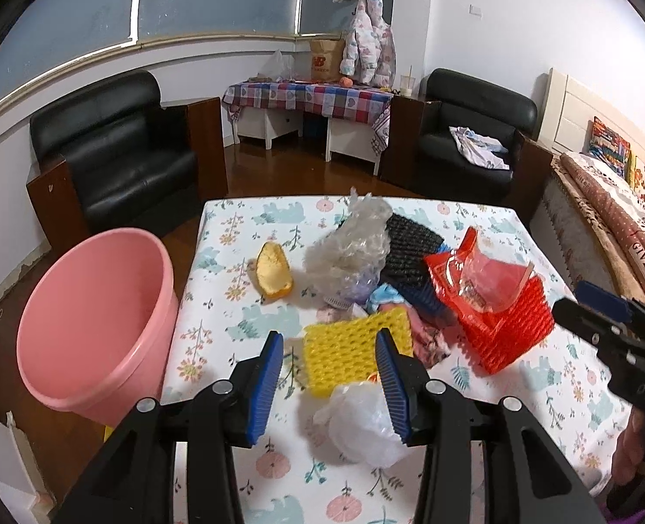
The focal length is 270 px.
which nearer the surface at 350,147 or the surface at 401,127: surface at 401,127
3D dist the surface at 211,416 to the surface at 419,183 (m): 1.54
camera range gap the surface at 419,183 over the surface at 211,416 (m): 1.34
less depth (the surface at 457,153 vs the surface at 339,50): surface at 457,153
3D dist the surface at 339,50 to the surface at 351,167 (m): 0.89
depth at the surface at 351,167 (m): 1.70
